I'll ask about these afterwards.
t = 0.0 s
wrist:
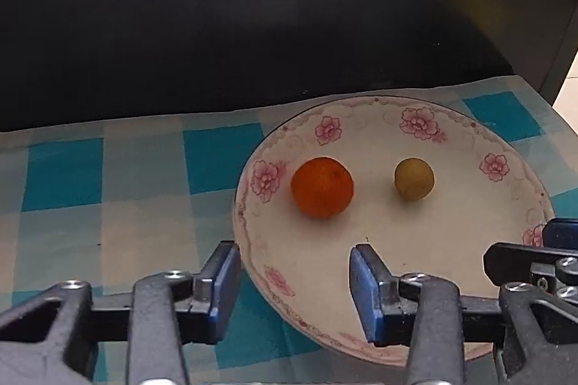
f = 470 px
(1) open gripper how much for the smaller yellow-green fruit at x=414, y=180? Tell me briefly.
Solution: Probably around 0.025 m.
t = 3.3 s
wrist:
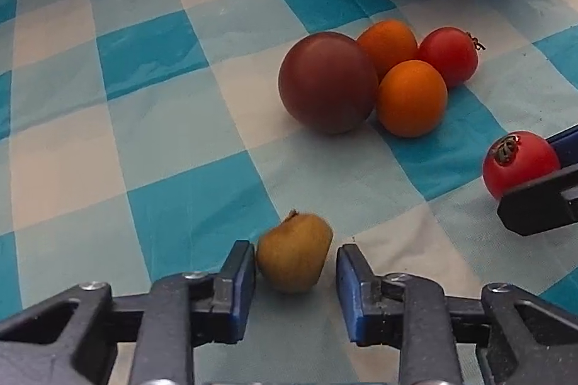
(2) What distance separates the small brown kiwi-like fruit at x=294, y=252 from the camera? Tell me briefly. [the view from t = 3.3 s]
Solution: I'd estimate 0.143 m.
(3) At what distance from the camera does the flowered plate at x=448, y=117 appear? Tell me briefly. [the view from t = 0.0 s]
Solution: Roughly 0.299 m from the viewpoint.
